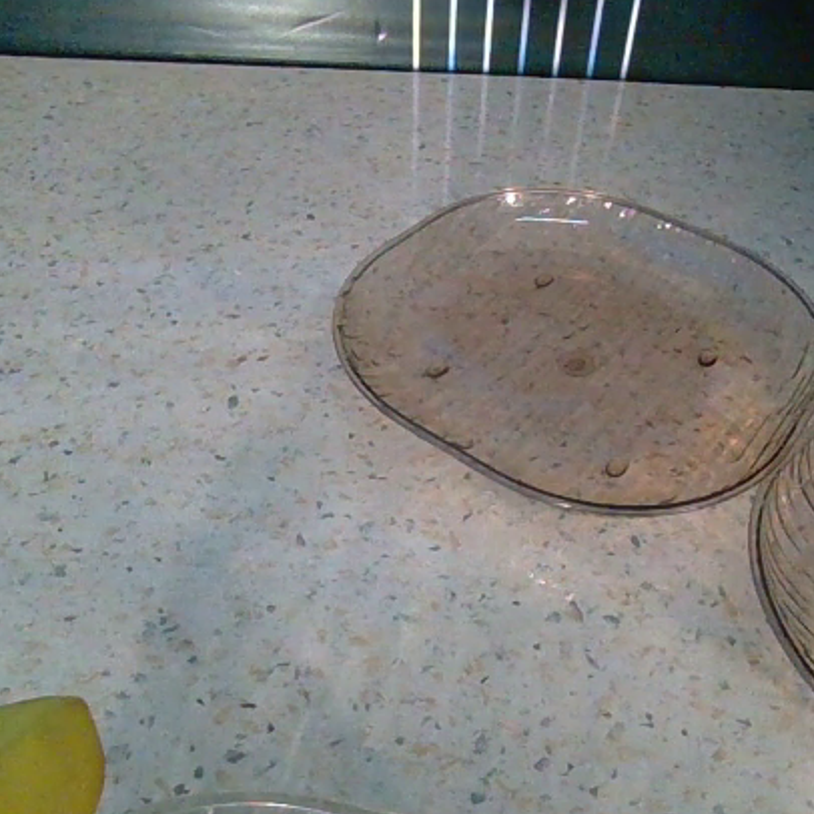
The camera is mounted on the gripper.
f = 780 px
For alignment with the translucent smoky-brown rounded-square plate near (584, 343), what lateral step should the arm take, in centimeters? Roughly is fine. Right: 3 cm
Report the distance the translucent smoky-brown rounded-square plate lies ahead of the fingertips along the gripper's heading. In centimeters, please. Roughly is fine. Around 19 cm
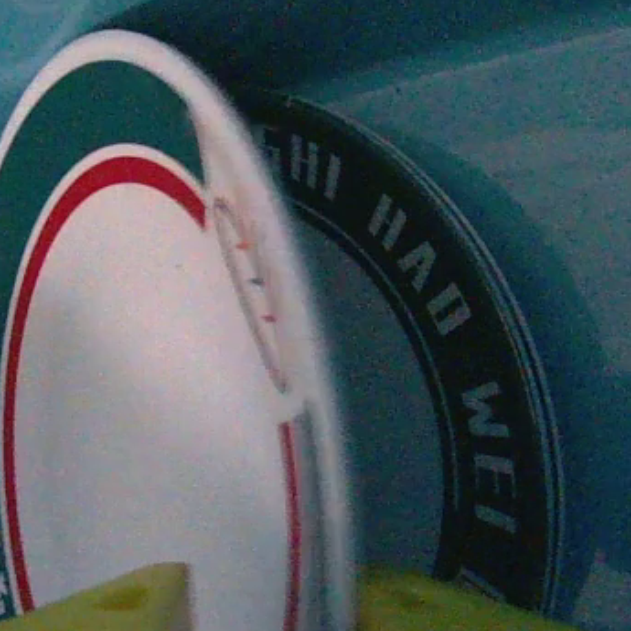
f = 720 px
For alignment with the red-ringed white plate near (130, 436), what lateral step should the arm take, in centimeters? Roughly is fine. Left: 3 cm
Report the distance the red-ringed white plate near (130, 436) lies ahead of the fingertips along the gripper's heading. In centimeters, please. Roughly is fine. Around 7 cm
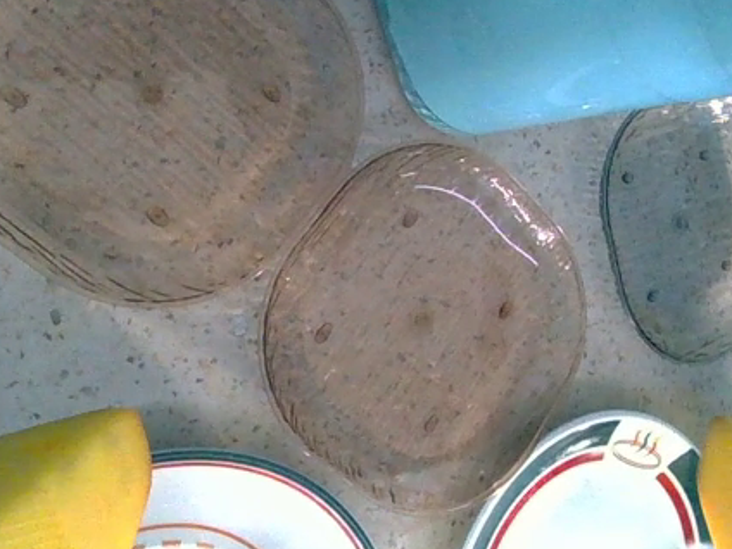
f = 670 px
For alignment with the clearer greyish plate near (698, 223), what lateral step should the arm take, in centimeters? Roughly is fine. Right: 16 cm
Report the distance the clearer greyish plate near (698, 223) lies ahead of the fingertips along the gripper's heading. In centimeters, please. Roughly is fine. Around 27 cm
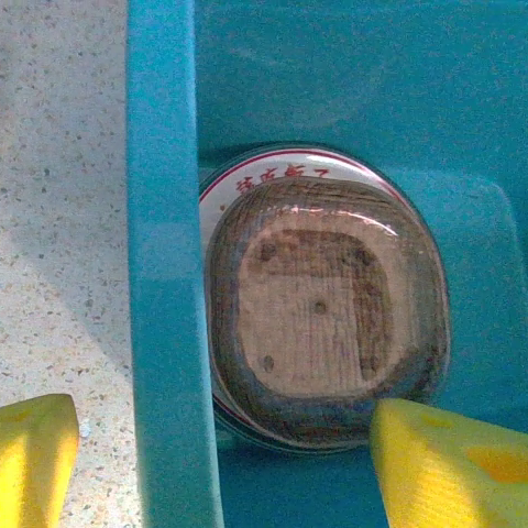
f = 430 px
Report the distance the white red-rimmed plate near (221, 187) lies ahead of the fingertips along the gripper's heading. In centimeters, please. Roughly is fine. Around 16 cm
